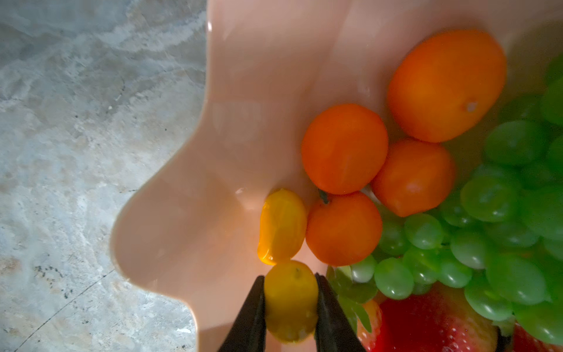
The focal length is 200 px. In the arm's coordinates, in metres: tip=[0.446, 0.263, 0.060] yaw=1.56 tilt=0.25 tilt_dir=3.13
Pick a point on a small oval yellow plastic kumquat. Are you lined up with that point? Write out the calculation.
Small oval yellow plastic kumquat: at (291, 304)
Where the gripper would land: (287, 286)
Offset right in the picture ~ 0.002 m
Offset up in the picture ~ 0.008 m (measured in the arm's xy plane; from this camera angle, the point appears below the landing spot)
Picture right, in the arm's axes = (cos(yaw), sin(yaw)) = (cos(1.56), sin(1.56)) = (0.011, 1.000)
Picture up, in the arm's axes = (-sin(yaw), cos(yaw)) = (-1.000, 0.011)
Move = offset right * picture right + offset up * picture up = 0.002 * (0.011, 1.000) + 0.008 * (-1.000, 0.011) = (-0.008, 0.002) m
New position = tip + move = (0.446, 0.263) + (-0.008, 0.002) = (0.438, 0.265) m
Distance to move = sqrt((-0.008)**2 + 0.002**2) = 0.008 m
Lined up (within 0.02 m)? 0.008 < 0.02, so yes
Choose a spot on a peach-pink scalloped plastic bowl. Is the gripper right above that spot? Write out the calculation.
Peach-pink scalloped plastic bowl: at (243, 91)
Where the gripper would land: (287, 286)
Offset right in the picture ~ -0.016 m
Offset up in the picture ~ 0.083 m
Picture right, in the arm's axes = (cos(yaw), sin(yaw)) = (cos(1.56), sin(1.56)) = (0.011, 1.000)
Picture up, in the arm's axes = (-sin(yaw), cos(yaw)) = (-1.000, 0.011)
Move = offset right * picture right + offset up * picture up = -0.016 * (0.011, 1.000) + 0.083 * (-1.000, 0.011) = (-0.083, -0.015) m
New position = tip + move = (0.446, 0.263) + (-0.083, -0.015) = (0.363, 0.248) m
Distance to move = sqrt((-0.083)**2 + (-0.015)**2) = 0.084 m
Lined up (within 0.02 m)? 0.084 >= 0.02, so no
